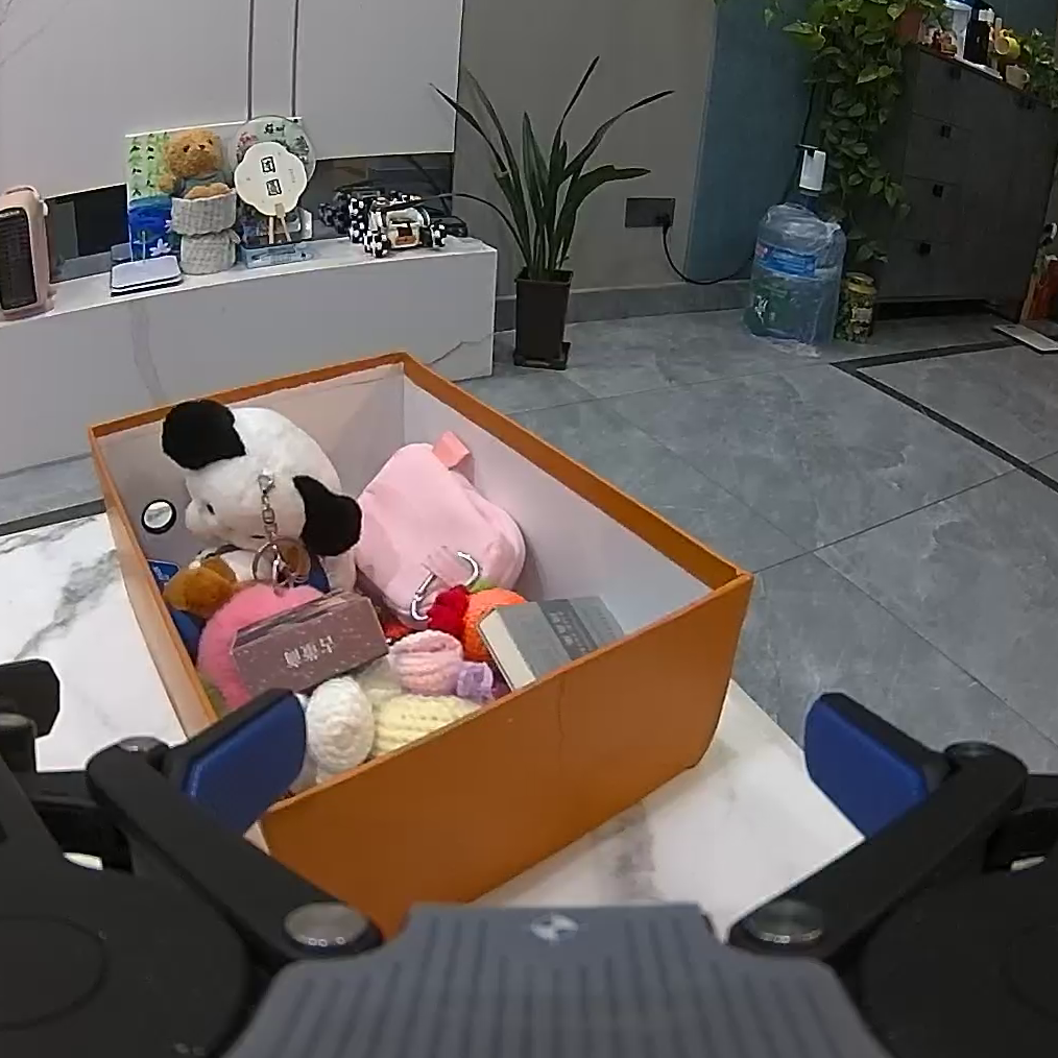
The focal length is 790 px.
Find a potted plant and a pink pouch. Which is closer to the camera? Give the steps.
Potted plant: at (546, 189), depth ≈ 166.5 cm
Pink pouch: at (429, 528), depth ≈ 43.3 cm
Compare the depths: 43.3 < 166.5
Closer: pink pouch
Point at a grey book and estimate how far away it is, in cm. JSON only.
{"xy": [539, 636], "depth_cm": 34.7}
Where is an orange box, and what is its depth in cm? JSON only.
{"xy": [441, 820], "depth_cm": 25.5}
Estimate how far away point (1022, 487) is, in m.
1.55
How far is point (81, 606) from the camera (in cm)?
42.5
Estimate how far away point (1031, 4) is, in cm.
239.3
